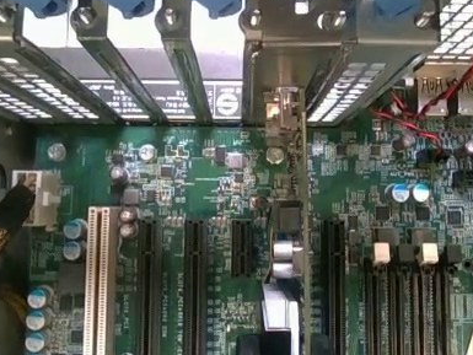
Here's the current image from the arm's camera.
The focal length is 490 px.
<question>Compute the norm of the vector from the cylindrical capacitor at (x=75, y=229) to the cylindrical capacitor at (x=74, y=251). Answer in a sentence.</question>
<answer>From the cylindrical capacitor at (x=75, y=229) to the cylindrical capacitor at (x=74, y=251) it is 1.0 cm.</answer>
